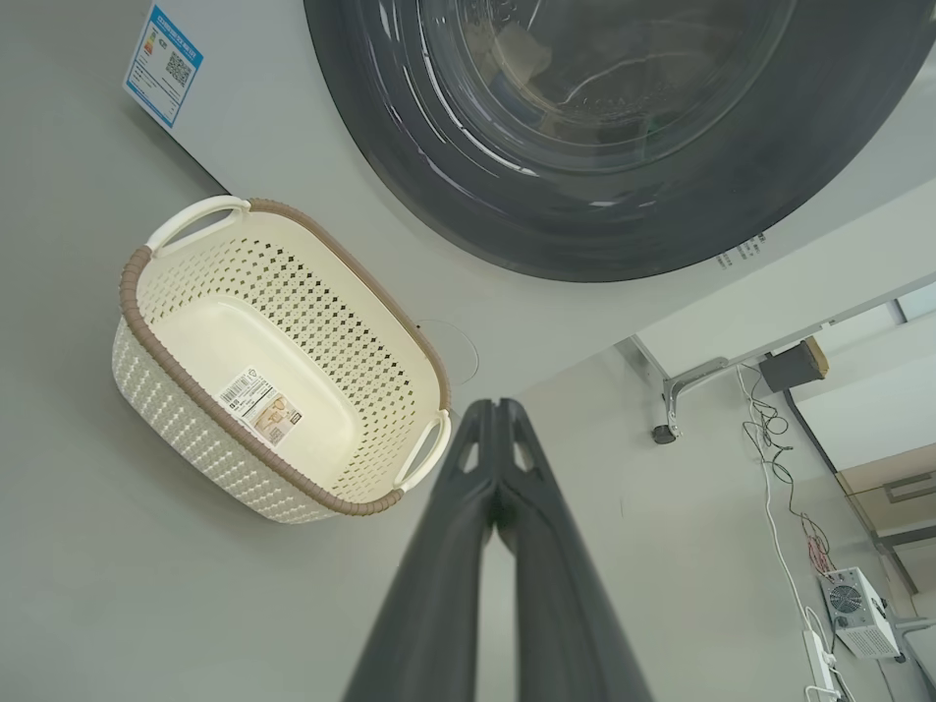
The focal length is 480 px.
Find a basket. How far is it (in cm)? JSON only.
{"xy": [306, 305], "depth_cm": 54.1}
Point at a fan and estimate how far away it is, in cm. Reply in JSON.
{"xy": [846, 598], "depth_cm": 201.2}
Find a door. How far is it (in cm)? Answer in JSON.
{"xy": [454, 198], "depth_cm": 46.6}
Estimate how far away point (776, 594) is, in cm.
149.9
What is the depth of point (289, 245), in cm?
50.0
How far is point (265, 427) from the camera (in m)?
0.495
